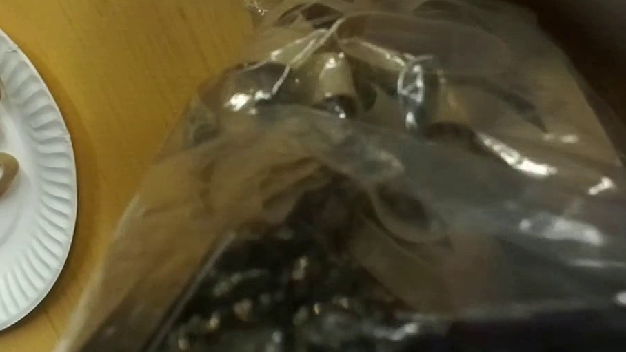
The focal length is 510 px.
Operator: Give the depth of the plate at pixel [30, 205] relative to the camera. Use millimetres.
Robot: I'd estimate 304 mm.
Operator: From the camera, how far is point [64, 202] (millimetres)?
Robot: Roughly 293 mm.
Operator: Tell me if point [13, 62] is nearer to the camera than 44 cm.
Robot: yes
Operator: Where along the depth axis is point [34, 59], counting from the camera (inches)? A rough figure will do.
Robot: 11 in from the camera.
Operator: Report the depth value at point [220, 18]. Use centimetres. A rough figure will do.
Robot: Somewhere near 26 cm.
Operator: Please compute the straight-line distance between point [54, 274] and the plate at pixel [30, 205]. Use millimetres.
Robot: Close to 44 mm.
